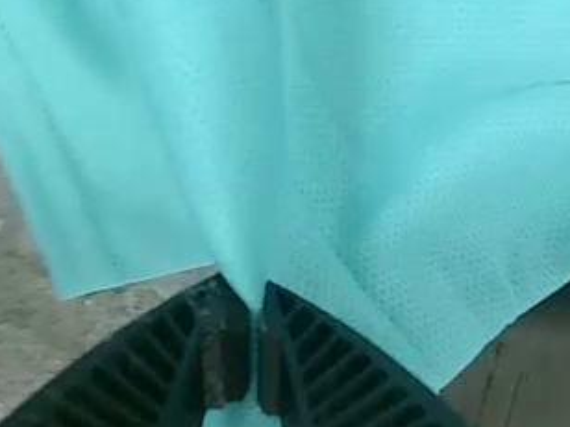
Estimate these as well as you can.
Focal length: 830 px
Depth to the spot at (15,126), please. Use millimetres. No need to be exact. Answer: about 210 mm
Distance from the spot at (463,28) to the spot at (415,60), in millimetres? No need to be exact. Answer: about 12 mm
Please tell me the depth of the spot at (435,119) as seen from the camera. Use millimetres. No need to be exact. Answer: about 168 mm
Work out how far the spot at (545,78) is from the spot at (385,76). Use millimetres. No need to be exact. Answer: about 33 mm
From the camera, how far is the spot at (385,76), in millimetres? No need to be exact. Answer: about 168 mm
depth from camera for the spot at (415,60)
Use millimetres. No need to be exact. Answer: about 168 mm
Along the viewing direction, how far away is the spot at (545,78), in millimetres? No need to be exact. Answer: about 170 mm
